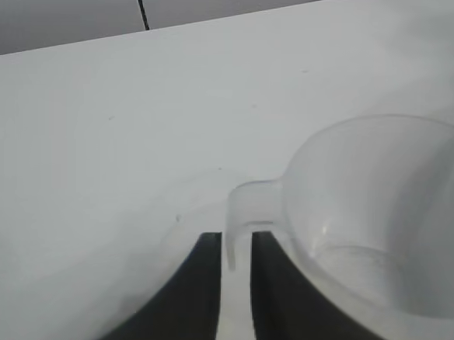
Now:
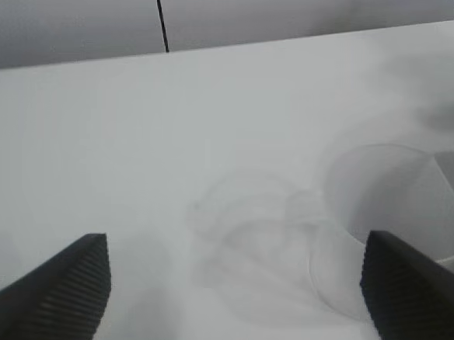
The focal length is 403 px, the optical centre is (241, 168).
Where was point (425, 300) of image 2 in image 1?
on the gripper
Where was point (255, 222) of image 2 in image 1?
hidden
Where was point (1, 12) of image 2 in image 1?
out of view
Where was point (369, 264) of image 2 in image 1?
on the gripper
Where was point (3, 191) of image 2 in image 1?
out of view
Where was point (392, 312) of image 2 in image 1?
on the gripper
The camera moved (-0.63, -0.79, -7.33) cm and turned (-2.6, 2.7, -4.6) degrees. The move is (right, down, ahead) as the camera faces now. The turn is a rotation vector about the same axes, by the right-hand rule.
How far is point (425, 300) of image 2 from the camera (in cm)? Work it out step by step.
Match in image 1: it moves with the camera, so can't triangulate
Estimated depth ≈ 8.9 cm
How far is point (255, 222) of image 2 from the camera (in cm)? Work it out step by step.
Match in image 1: hidden, so can't triangulate
Estimated depth ≈ 31.5 cm
